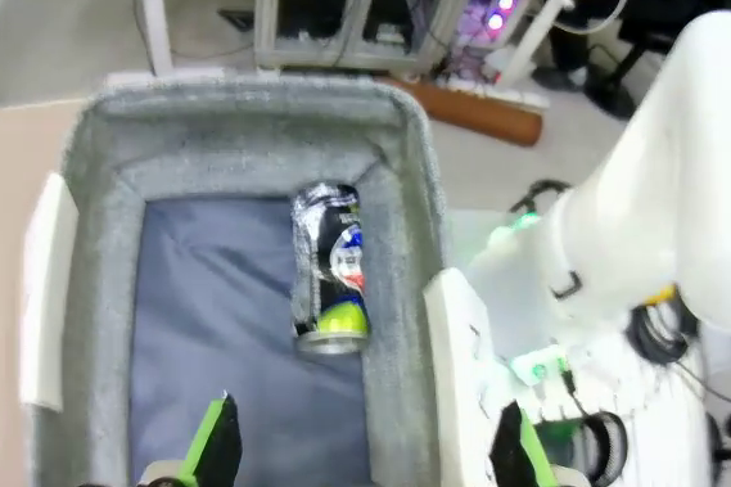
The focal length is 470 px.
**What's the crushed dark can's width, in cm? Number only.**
4.2

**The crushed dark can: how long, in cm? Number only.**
11.7

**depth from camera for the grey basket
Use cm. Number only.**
28.7

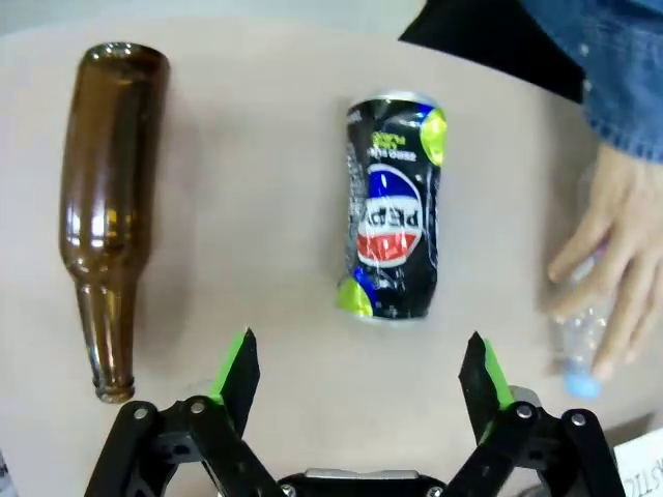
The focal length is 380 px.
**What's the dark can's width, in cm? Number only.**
4.6

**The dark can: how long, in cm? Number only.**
11.1

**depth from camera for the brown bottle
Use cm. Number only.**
15.9

